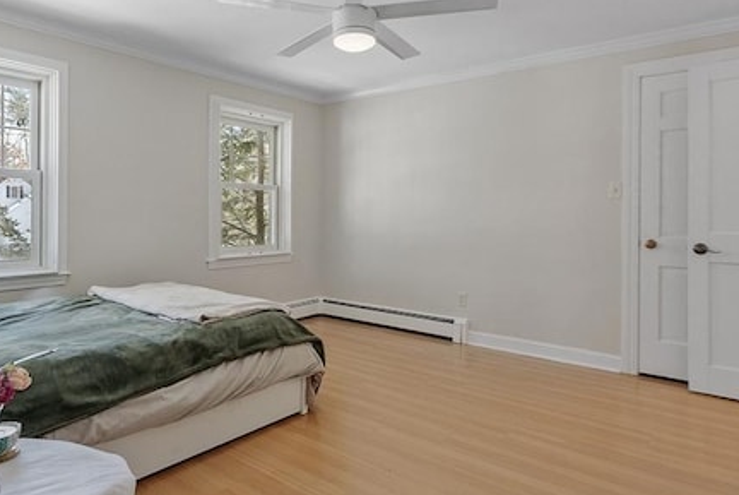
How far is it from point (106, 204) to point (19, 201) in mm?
558

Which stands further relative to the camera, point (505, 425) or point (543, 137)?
point (543, 137)

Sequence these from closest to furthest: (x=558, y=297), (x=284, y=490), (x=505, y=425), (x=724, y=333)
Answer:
(x=284, y=490) < (x=505, y=425) < (x=724, y=333) < (x=558, y=297)

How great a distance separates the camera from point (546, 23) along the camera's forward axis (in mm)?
3371

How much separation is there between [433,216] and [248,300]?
93.1 inches

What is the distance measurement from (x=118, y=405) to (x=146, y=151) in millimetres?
2397

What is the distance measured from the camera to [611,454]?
2.56m

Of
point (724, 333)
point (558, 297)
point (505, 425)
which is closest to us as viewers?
point (505, 425)

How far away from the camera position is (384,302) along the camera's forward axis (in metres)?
5.16

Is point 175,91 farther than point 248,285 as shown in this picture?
No

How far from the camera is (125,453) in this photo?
2080 mm

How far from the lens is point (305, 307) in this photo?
5407 mm

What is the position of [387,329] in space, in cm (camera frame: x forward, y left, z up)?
(505, -16, -82)

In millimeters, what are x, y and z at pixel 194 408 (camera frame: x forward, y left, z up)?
(2284, 824, -744)

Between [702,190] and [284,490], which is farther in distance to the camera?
[702,190]

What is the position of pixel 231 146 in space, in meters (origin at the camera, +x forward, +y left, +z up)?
(4.66, 1.35, 0.99)

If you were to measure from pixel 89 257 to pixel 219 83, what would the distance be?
75.5 inches

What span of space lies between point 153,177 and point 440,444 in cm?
291

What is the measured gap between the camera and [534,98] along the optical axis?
4147mm

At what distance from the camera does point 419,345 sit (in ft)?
14.8

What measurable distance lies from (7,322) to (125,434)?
1027mm

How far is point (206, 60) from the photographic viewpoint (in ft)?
13.2

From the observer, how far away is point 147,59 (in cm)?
374
